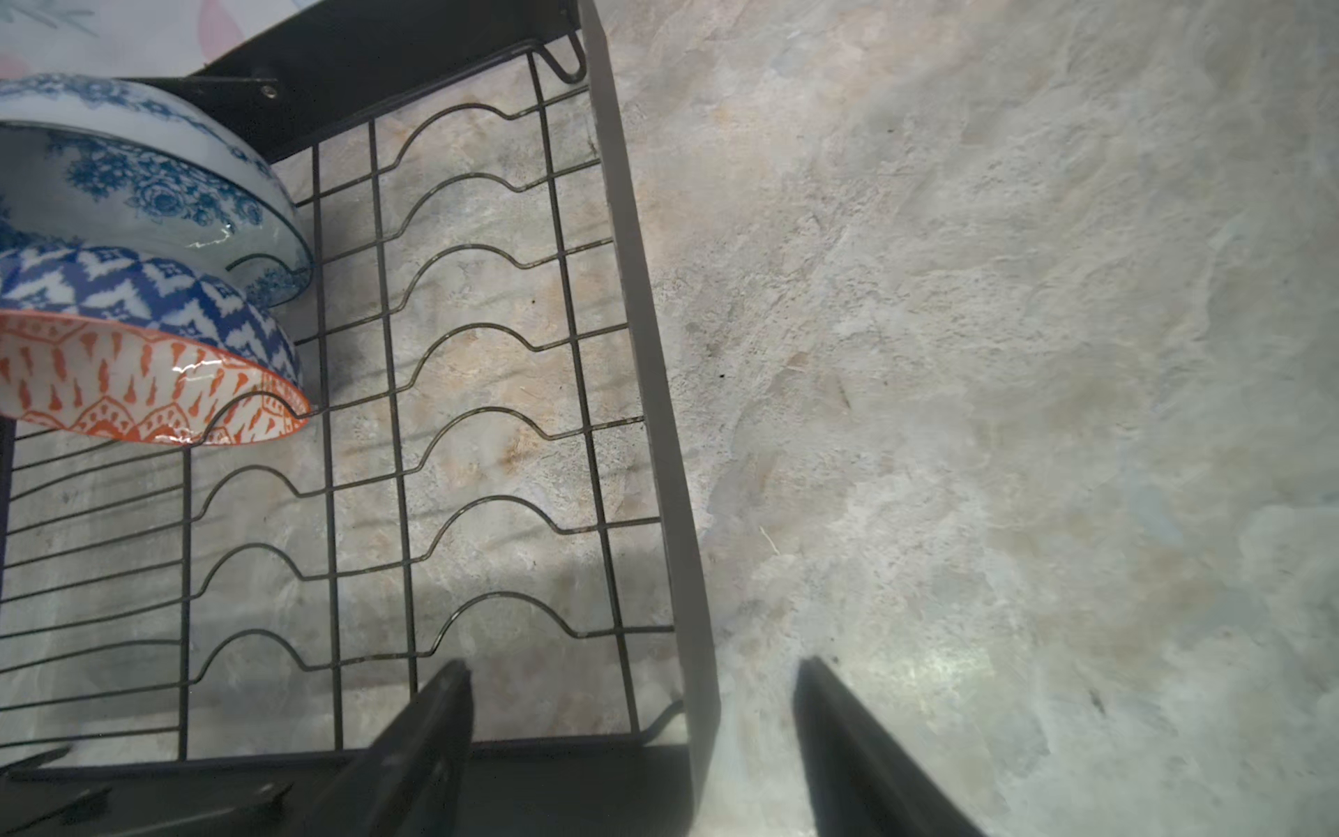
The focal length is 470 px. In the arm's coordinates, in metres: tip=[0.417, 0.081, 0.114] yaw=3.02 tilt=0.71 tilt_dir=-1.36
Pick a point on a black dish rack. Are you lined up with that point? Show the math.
Black dish rack: pixel (653, 363)
Where the gripper would land if lowered straight down: (696, 604)
Error right in the picture ≈ -0.015 m
Error up in the picture ≈ 0.094 m
Picture right, in the arm's axes = (cos(yaw), sin(yaw)) = (cos(3.02), sin(3.02)) = (-0.993, 0.121)
Picture up, in the arm's axes = (-sin(yaw), cos(yaw)) = (-0.121, -0.993)
Move = error right · picture right + error up · picture up = -0.015 · (-0.993, 0.121) + 0.094 · (-0.121, -0.993) = (0.004, -0.095) m
New position = tip + move = (0.417, 0.081) + (0.004, -0.095) = (0.421, -0.014) m
Length of the move = √(0.004² + (-0.095)²) = 0.095 m
Lined up (within 0.02 m)? 0.095 ≥ 0.02, so no
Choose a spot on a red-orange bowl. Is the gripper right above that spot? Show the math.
Red-orange bowl: pixel (131, 391)
Where the gripper would land if lowered straight down: (696, 604)
Error right in the picture ≈ -0.267 m
Error up in the picture ≈ 0.091 m
Picture right, in the arm's axes = (cos(yaw), sin(yaw)) = (cos(3.02), sin(3.02)) = (-0.993, 0.121)
Picture up, in the arm's axes = (-sin(yaw), cos(yaw)) = (-0.121, -0.993)
Move = error right · picture right + error up · picture up = -0.267 · (-0.993, 0.121) + 0.091 · (-0.121, -0.993) = (0.254, -0.123) m
New position = tip + move = (0.417, 0.081) + (0.254, -0.123) = (0.671, -0.042) m
Length of the move = √(0.254² + (-0.123)²) = 0.282 m
Lined up (within 0.02 m)? 0.282 ≥ 0.02, so no
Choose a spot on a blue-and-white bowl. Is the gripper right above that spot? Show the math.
Blue-and-white bowl: pixel (145, 173)
Where the gripper would land if lowered straight down: (696, 604)
Error right in the picture ≈ -0.197 m
Error up in the picture ≈ 0.157 m
Picture right, in the arm's axes = (cos(yaw), sin(yaw)) = (cos(3.02), sin(3.02)) = (-0.993, 0.121)
Picture up, in the arm's axes = (-sin(yaw), cos(yaw)) = (-0.121, -0.993)
Move = error right · picture right + error up · picture up = -0.197 · (-0.993, 0.121) + 0.157 · (-0.121, -0.993) = (0.177, -0.180) m
New position = tip + move = (0.417, 0.081) + (0.177, -0.180) = (0.594, -0.099) m
Length of the move = √(0.177² + (-0.180)²) = 0.252 m
Lined up (within 0.02 m)? 0.252 ≥ 0.02, so no
